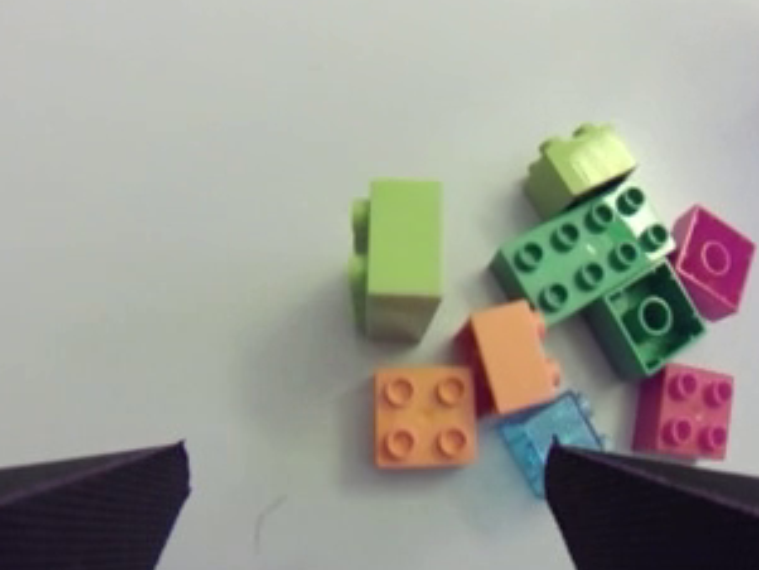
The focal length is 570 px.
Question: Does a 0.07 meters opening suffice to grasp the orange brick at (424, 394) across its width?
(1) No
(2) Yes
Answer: 2

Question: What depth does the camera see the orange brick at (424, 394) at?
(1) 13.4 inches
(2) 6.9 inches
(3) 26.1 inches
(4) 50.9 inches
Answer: 2

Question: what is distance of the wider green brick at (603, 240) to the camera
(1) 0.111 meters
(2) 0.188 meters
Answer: 2

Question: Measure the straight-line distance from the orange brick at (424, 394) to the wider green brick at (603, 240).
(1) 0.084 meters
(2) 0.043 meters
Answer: 1

